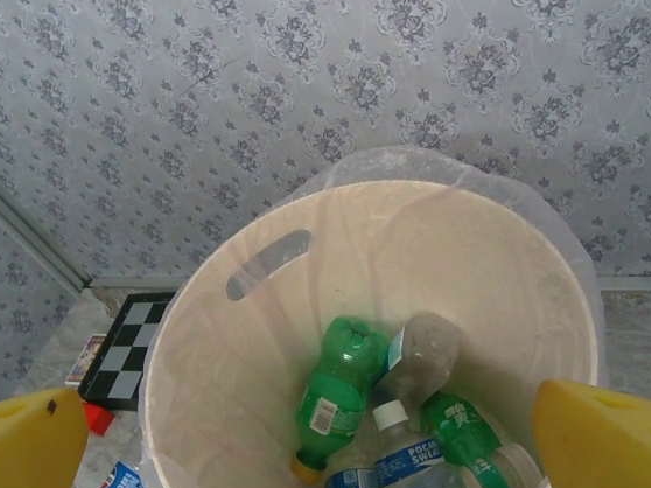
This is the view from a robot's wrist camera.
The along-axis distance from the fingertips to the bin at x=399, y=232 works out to two hundred seventy-four millimetres.
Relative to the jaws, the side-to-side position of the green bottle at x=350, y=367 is forty-three millimetres right.
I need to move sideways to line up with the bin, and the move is eighty millimetres right.
